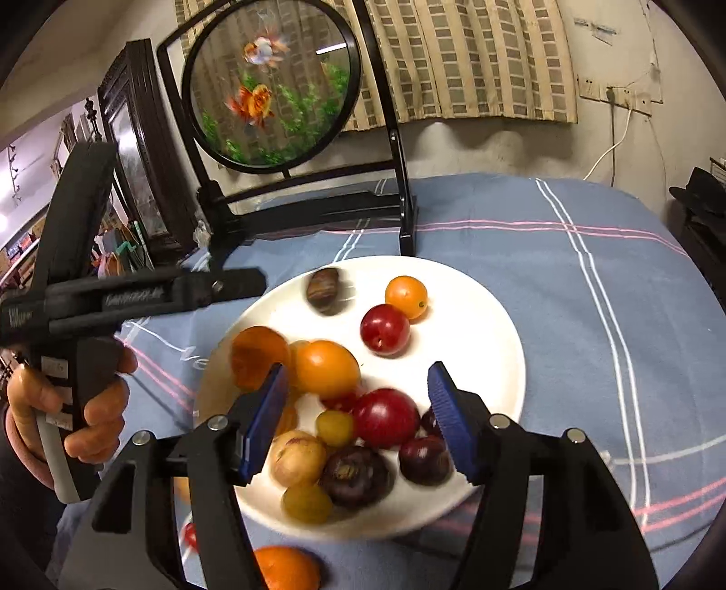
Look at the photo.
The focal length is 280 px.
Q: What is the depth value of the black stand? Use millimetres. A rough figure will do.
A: About 415 mm
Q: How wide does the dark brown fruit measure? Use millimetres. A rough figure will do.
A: About 34 mm
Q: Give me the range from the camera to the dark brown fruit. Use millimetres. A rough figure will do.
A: About 265 mm
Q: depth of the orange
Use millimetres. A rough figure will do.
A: About 172 mm
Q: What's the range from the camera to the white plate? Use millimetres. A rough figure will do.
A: About 202 mm
